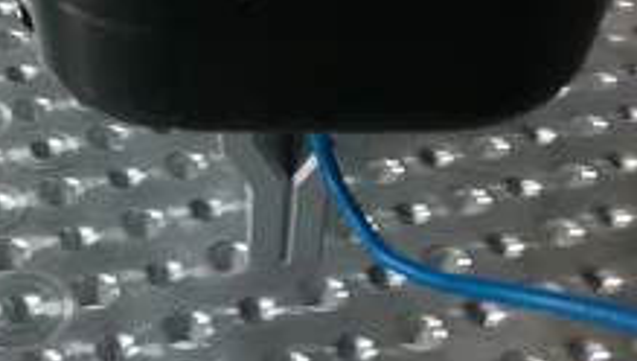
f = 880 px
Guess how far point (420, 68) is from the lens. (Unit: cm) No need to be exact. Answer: Roughly 9 centimetres from the viewpoint.
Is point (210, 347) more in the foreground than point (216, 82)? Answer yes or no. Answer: No.
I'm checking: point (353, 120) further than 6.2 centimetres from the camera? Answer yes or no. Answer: Yes.
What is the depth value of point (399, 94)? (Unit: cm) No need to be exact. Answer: Point (399, 94) sits about 9 centimetres away.
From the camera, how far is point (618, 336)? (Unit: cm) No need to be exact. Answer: Approximately 18 centimetres.
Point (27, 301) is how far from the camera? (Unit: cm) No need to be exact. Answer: Around 16 centimetres.
